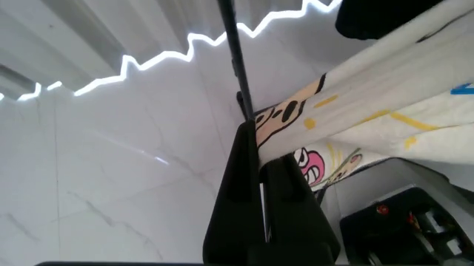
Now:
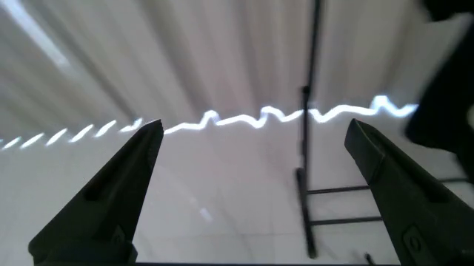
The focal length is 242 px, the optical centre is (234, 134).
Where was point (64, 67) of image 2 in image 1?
out of view
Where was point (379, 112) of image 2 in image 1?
[308, 12]
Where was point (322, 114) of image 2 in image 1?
[253, 29]
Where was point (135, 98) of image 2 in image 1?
[17, 57]
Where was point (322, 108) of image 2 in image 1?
[251, 22]
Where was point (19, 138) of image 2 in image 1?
out of view
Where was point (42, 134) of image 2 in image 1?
out of view
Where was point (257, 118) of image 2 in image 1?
[185, 51]
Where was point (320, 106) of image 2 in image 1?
[249, 20]
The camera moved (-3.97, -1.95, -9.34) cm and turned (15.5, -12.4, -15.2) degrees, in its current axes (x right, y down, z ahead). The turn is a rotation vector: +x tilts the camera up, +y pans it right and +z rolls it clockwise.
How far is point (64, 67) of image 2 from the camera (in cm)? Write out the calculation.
Same point in image 1: out of view, so can't triangulate
Depth by eye ≈ 113.9 cm
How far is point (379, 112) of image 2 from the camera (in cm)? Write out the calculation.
Same point in image 1: (308, 12)
Lens distortion: small
Corrected for the turn = (308, 12) rotated by (-15.5, 12.4, 15.2) degrees = (383, 107)
Parallax in y = 107 − 112 = -5 px, too small to triangulate
Depth by eye ≈ 127.9 cm
